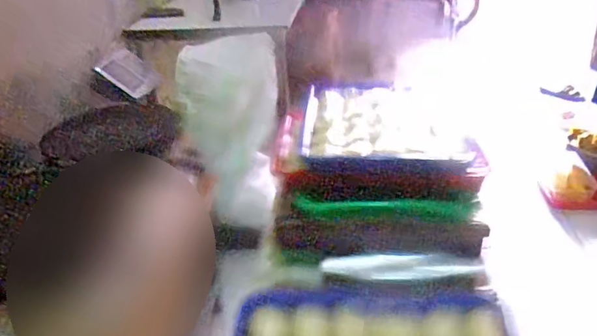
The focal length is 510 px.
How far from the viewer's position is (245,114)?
1.800 metres

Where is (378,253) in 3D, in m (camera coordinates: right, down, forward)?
(0.178, 0.189, 1.135)

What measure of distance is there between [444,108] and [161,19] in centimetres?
154.0

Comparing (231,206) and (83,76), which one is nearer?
(83,76)

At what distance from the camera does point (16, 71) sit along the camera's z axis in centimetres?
124.6

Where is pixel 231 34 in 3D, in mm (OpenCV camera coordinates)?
(-224, -442, 1707)

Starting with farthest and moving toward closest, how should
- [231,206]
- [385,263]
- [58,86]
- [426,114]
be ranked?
1. [426,114]
2. [231,206]
3. [58,86]
4. [385,263]

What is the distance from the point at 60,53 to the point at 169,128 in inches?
13.52

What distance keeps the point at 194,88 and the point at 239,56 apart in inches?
7.28

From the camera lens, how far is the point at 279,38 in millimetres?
1835

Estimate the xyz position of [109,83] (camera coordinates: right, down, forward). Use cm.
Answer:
(-55.9, -25.1, 151.8)

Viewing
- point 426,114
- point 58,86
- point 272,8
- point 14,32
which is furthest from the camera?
point 426,114

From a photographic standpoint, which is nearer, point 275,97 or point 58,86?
point 58,86

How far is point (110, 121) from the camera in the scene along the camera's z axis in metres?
1.400

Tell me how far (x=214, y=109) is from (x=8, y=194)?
0.895 m

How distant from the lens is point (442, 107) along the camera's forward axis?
273.5cm

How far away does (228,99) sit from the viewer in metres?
1.777

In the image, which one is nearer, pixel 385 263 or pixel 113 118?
pixel 385 263

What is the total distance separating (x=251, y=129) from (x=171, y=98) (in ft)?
0.961

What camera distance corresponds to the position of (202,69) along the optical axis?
1716 millimetres

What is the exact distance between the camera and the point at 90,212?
110.3 cm

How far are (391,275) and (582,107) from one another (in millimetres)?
1891

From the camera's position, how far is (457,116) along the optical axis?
2.647 m
